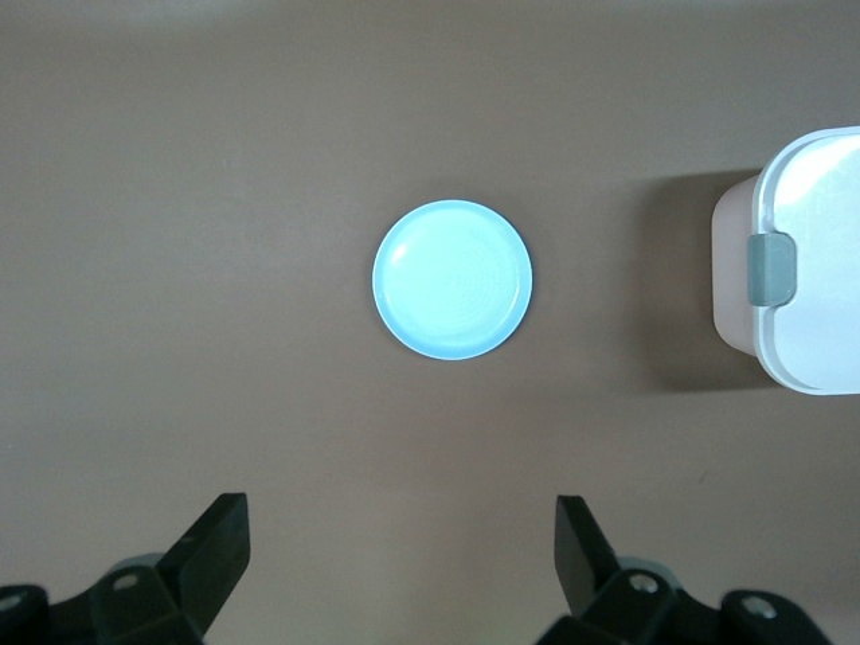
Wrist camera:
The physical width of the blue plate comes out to nineteen centimetres.
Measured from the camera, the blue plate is sixty-two centimetres away.
